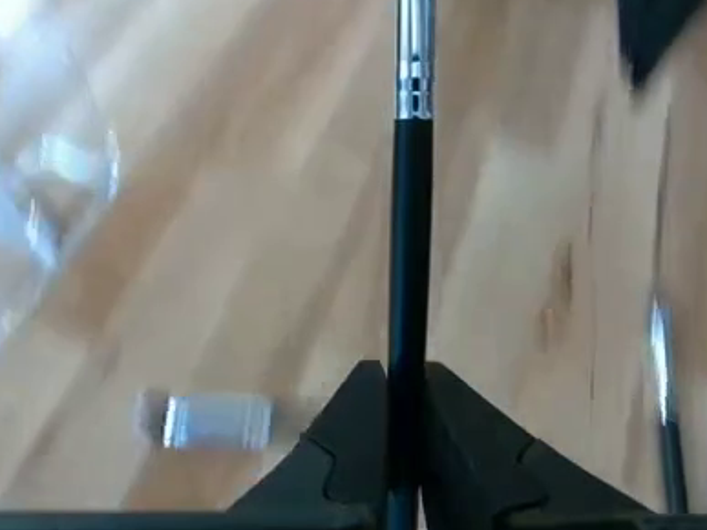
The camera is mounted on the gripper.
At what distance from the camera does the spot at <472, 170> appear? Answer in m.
0.305
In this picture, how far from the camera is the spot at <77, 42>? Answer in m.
0.345
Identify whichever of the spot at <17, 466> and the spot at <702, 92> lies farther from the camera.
spot at <702, 92>
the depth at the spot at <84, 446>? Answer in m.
0.225
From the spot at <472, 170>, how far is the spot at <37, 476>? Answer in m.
0.237
